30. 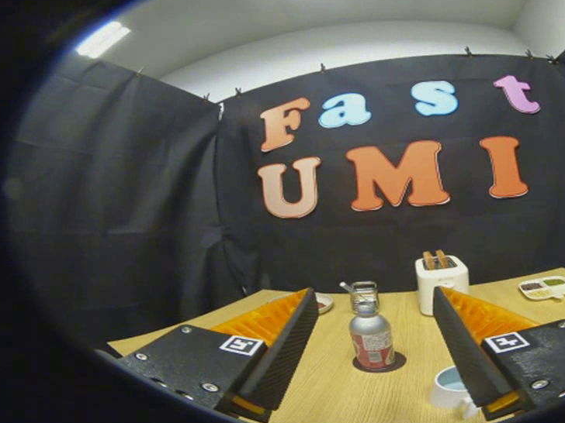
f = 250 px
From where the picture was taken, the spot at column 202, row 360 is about 0.065 m away.
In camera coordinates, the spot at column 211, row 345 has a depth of 0.075 m.
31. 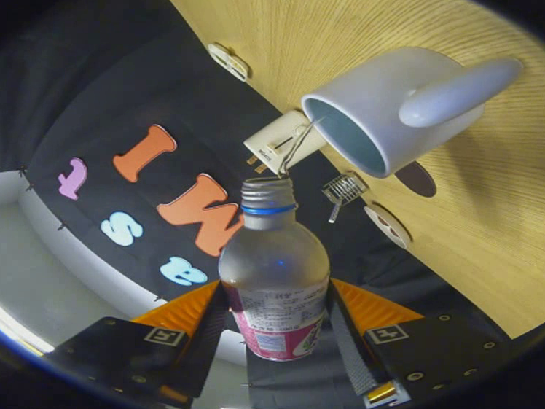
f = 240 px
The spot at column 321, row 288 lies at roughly 0.119 m from the camera.
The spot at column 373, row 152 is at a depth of 0.133 m.
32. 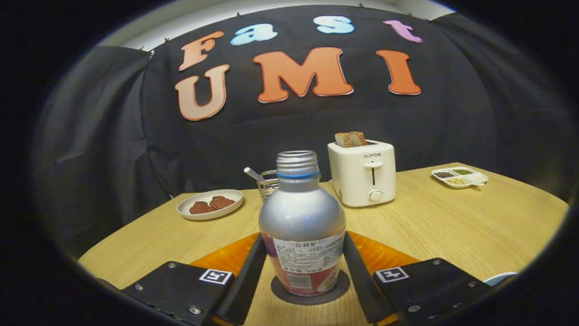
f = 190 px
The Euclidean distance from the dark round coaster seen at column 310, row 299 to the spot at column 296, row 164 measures 0.159 m.
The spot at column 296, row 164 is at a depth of 0.114 m.
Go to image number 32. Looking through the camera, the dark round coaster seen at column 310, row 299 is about 0.140 m away.
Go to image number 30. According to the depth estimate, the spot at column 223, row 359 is 0.067 m from the camera.
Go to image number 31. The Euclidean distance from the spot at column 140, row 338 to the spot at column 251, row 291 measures 0.059 m.
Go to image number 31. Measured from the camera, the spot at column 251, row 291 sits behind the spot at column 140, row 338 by 0.044 m.
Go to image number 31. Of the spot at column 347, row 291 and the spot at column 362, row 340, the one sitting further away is the spot at column 347, row 291.
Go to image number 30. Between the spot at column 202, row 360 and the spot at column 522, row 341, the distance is 0.101 m.
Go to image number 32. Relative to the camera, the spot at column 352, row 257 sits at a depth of 0.104 m.
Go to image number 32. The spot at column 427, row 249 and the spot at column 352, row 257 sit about 0.184 m from each other.
